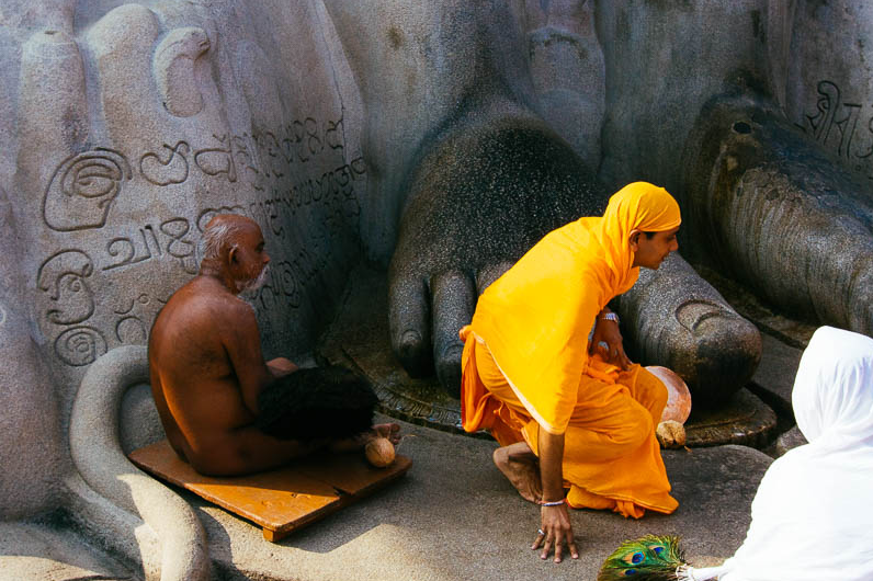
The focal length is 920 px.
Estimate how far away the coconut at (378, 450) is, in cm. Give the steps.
Endpoints: (364, 452), (396, 452)
Physical size ≈ 10.7 cm
Size in the image = 396 − 364 = 32 px
Distance = focal length × physical size ÷ size in the image = 920 × 10.7 ÷ 32 = 307.6 cm
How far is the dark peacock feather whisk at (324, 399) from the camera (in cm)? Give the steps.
Endpoints: (257, 404), (377, 404)
Physical size ≈ 38.1 cm
Size in the image = 377 − 257 = 120 px
Distance = focal length × physical size ÷ size in the image = 920 × 38.1 ÷ 120 = 292.1 cm
